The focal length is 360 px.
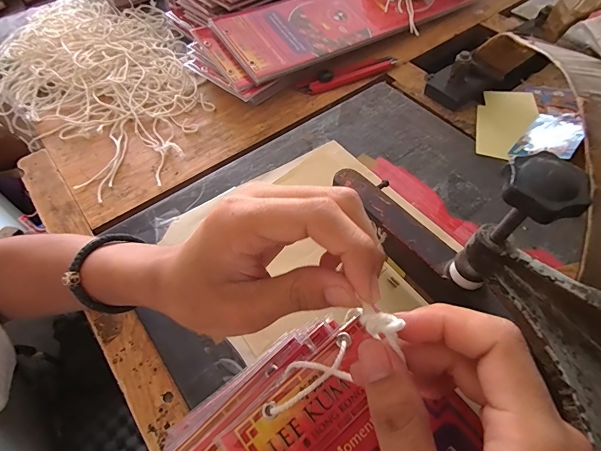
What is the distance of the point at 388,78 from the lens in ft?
1.600

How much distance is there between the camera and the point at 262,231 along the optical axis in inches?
5.81

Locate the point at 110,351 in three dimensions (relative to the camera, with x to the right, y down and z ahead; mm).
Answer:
(-156, 103, 294)

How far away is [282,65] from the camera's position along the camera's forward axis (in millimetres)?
429

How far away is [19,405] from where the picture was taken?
2.973ft

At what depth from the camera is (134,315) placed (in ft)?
1.013

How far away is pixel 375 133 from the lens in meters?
0.424

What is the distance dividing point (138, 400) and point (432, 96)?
18.13 inches

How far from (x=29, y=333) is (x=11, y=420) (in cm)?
23.4

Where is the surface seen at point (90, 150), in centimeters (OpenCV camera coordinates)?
(-24.8, -8.9, 42.3)

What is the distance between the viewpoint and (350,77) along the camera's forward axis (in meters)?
0.476

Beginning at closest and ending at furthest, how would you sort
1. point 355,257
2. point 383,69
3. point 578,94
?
point 355,257, point 578,94, point 383,69

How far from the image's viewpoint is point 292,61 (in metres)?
0.435

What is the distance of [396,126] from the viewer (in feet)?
1.410

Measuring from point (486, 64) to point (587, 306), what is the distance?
36.5cm

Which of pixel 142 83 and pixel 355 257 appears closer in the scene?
pixel 355 257

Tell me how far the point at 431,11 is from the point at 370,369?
0.584 meters

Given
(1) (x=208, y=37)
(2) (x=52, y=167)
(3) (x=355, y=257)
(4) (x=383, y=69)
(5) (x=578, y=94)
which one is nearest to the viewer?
(3) (x=355, y=257)

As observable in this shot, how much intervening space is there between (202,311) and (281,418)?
0.069 meters

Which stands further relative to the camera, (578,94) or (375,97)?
(375,97)

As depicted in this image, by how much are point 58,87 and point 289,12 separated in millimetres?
326

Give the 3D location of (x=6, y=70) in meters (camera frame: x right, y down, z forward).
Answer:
(-0.437, -0.230, 0.532)

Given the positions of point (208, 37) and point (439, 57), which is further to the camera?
point (439, 57)
